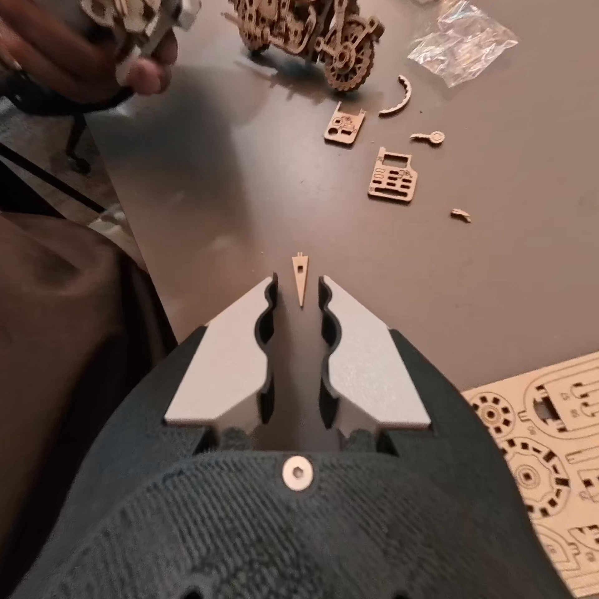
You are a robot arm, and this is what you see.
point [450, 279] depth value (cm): 15.0
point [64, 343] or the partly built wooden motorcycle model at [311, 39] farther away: partly built wooden motorcycle model at [311, 39]
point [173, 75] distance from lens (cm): 21.6
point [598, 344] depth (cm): 13.3
